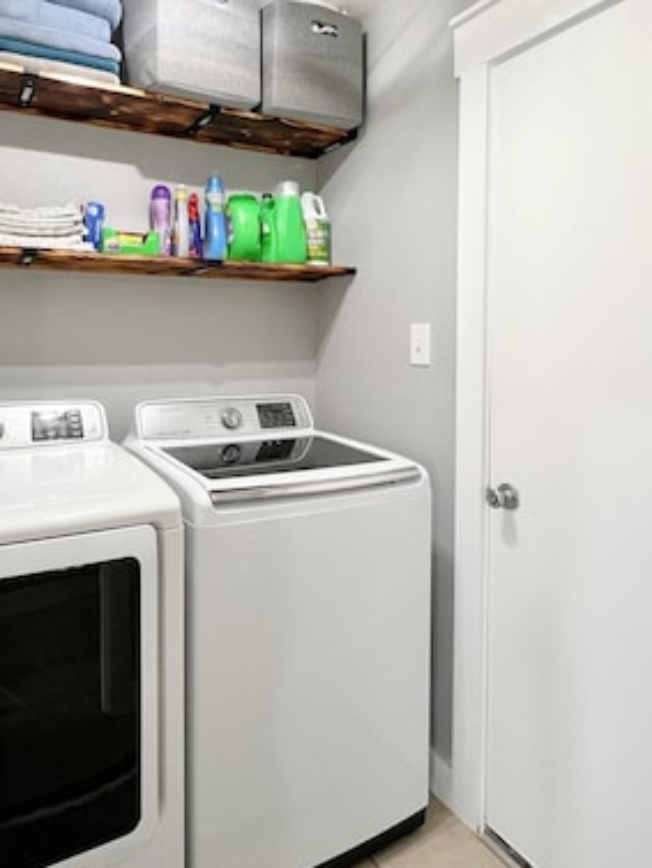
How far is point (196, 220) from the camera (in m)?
1.969
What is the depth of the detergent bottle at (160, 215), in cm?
193.8
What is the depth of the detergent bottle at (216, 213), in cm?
194.2
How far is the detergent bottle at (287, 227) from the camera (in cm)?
200.2
